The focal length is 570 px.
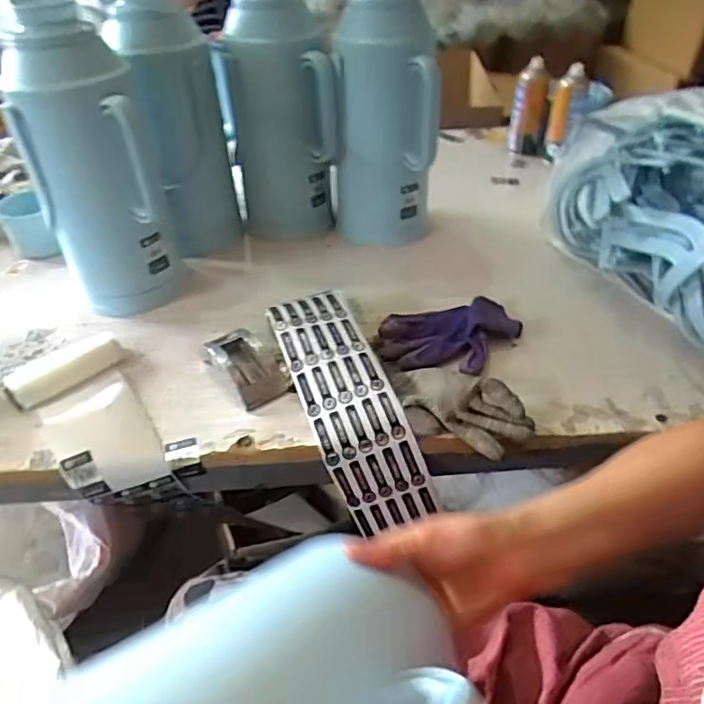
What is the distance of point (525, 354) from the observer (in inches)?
28.04

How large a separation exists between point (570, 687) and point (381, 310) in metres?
0.48

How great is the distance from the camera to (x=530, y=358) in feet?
2.32

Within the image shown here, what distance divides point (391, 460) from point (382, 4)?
0.58 metres

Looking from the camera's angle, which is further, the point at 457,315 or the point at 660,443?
the point at 457,315

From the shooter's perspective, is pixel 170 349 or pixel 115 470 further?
pixel 170 349

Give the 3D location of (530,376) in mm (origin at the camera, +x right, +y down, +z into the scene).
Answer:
(211, 29, 679)

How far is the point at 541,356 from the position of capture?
2.338 ft

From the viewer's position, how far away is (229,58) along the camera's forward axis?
2.648 feet

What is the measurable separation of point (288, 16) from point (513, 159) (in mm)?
609

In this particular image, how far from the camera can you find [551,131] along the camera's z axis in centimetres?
113.2

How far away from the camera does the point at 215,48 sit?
0.79 m

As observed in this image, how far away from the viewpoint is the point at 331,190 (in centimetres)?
92.7

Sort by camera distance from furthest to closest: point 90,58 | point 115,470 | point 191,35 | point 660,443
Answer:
point 191,35 → point 90,58 → point 115,470 → point 660,443

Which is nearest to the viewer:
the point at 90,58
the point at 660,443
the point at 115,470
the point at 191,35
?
the point at 660,443

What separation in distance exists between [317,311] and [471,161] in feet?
2.30

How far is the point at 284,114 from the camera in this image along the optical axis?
2.644 feet

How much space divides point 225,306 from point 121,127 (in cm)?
25.7

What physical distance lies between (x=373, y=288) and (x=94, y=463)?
456 millimetres

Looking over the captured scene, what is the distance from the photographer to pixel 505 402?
0.61 metres

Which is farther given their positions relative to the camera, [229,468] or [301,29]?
[301,29]

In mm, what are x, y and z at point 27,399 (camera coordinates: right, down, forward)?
(-367, 53, 649)

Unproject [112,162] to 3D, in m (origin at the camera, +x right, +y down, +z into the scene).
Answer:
(-0.304, -0.241, 0.729)
